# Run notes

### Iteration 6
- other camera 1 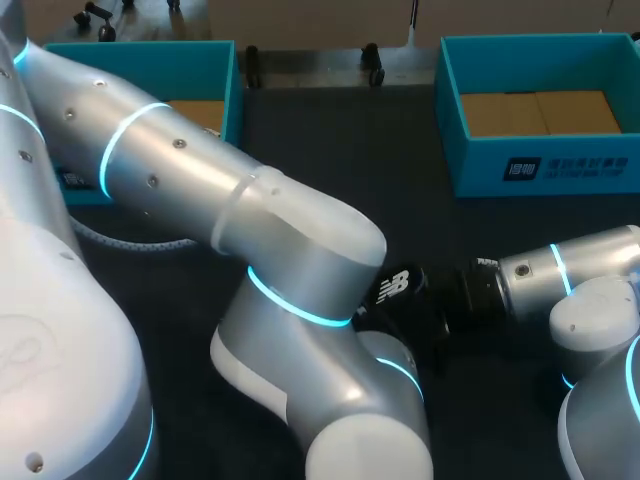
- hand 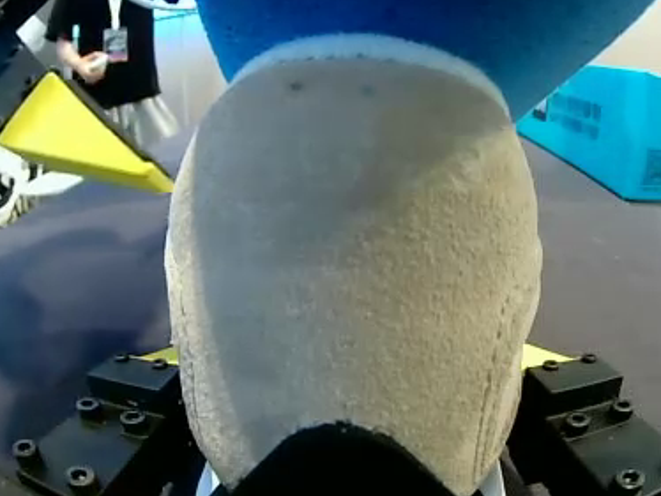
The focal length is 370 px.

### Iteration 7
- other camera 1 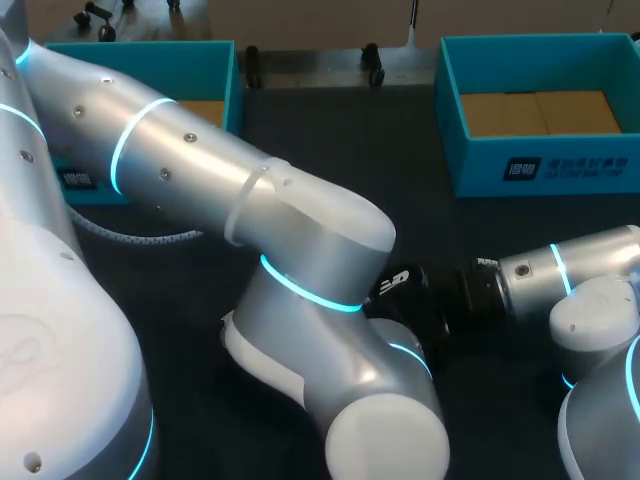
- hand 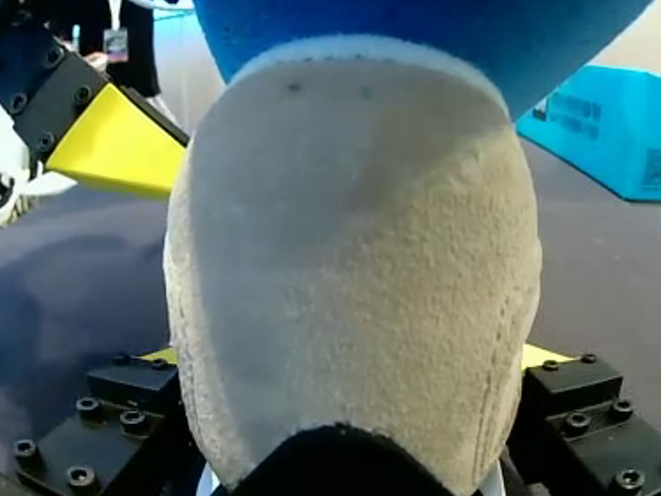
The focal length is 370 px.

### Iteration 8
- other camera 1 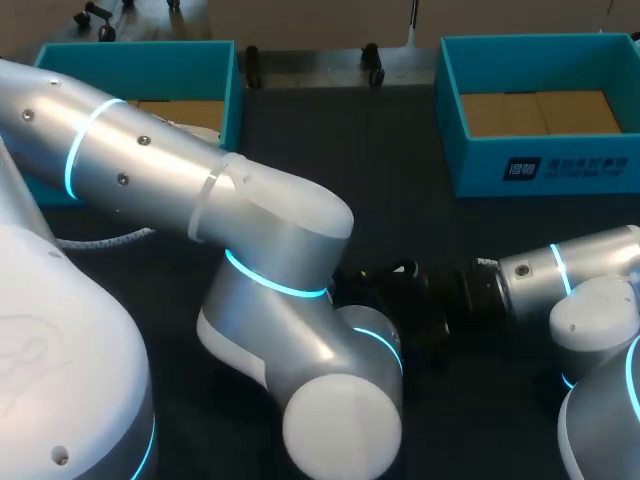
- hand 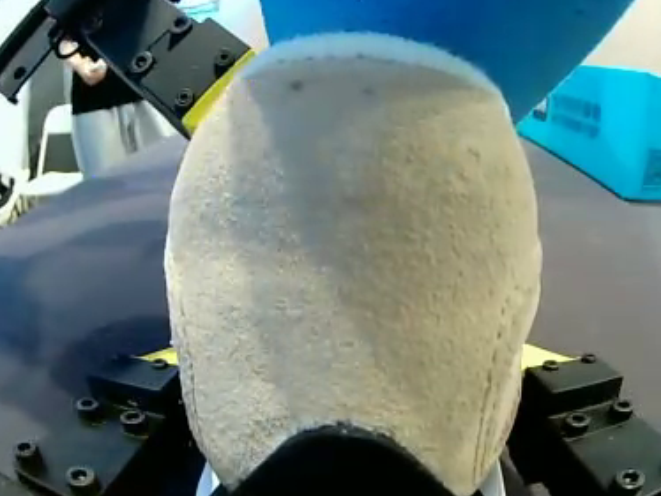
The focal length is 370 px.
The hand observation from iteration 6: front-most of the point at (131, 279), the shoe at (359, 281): the shoe at (359, 281)
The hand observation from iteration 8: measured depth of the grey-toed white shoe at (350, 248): 5 centimeters
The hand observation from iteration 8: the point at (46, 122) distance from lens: 158 centimeters
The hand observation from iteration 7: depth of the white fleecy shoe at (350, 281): 5 centimeters
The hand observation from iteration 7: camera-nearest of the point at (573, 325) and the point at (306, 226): the point at (306, 226)
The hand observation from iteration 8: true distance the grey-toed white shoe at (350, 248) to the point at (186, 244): 3 centimeters
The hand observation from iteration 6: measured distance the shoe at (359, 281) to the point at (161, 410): 6 centimeters
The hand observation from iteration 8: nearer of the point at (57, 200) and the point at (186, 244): the point at (186, 244)
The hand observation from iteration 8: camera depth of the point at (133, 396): 7 centimeters
